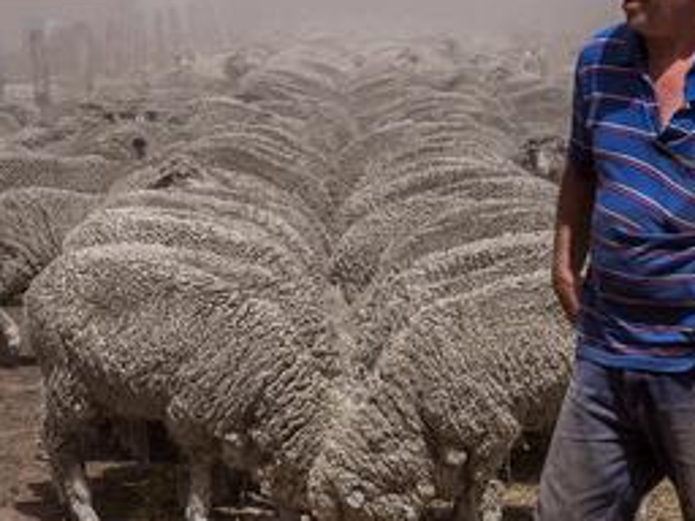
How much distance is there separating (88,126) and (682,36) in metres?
13.2

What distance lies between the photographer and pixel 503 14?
255ft

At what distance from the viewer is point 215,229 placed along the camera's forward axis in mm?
9845

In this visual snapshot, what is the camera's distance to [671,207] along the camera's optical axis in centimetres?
548

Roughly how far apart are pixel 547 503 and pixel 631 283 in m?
0.70

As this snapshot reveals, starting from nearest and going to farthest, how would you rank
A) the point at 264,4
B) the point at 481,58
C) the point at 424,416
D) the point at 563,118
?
the point at 424,416 → the point at 563,118 → the point at 481,58 → the point at 264,4

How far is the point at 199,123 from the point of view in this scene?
694 inches

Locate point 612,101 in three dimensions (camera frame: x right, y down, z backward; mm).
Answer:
(718, -431, -5615)

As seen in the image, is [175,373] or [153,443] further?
[153,443]

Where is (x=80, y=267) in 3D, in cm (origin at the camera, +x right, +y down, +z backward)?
(-117, 3, -895)

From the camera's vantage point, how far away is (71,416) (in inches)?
352

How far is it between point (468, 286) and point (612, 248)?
10.8 feet

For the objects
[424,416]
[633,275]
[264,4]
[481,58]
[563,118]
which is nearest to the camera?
[633,275]

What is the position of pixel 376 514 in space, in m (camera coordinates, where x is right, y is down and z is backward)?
(0.12, 1.03, -8.30)

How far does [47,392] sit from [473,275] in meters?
1.94

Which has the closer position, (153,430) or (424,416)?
(424,416)

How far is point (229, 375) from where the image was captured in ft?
28.3

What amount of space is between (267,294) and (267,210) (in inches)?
118

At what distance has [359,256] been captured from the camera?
11205 millimetres

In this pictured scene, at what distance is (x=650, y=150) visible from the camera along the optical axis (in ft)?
18.1

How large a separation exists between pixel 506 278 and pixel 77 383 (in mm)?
1918

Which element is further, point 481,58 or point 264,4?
point 264,4

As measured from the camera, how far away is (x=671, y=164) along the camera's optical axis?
216 inches
